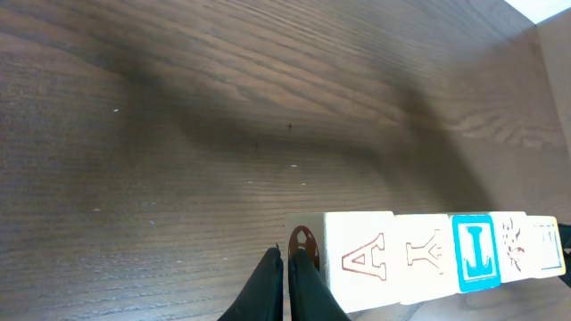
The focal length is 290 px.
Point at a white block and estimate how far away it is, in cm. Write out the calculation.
Location: (548, 239)
Edges: (543, 217), (550, 275)
Size in pixels = sqrt((550 - 543)^2 + (275 - 217)^2) = 58 px
Actual size ≈ 3.1 cm
Depth = focal length * actual size / size in pixels = 290 * 3.1 / 58 = 15.5 cm
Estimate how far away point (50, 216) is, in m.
0.158
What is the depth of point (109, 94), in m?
0.186
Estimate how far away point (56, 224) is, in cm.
15.9
